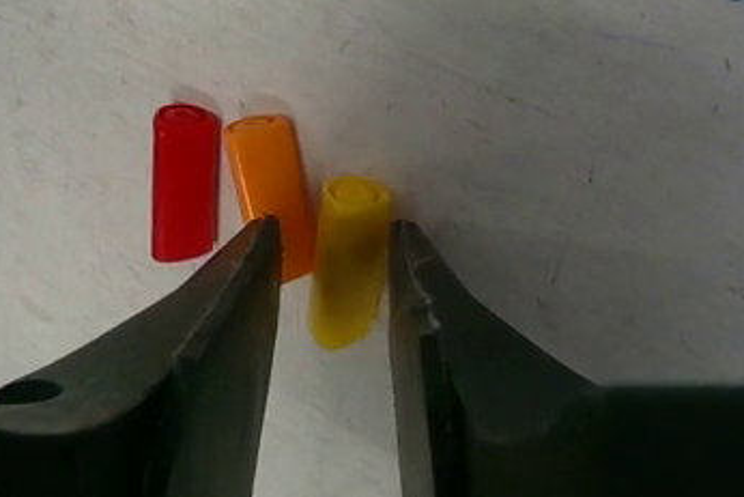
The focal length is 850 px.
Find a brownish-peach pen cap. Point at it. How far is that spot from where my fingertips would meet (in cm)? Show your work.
Where the fingertips would meet: pixel (332, 239), depth ≈ 14.9 cm
Brownish-peach pen cap: pixel (261, 145), depth ≈ 15.2 cm
Forward = object depth - fingertip depth = 15.2 - 14.9 = 0.3 cm
Right of the fingertips ≈ -1.3 cm
Down from the fingertips ≈ -1.7 cm
Distance = √(forward² + right² + down²) = √(0.3² + (-1.3)² + (-1.7)²) = 2.2 cm
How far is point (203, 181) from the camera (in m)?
0.165
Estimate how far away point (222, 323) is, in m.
0.097
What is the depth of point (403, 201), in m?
0.149
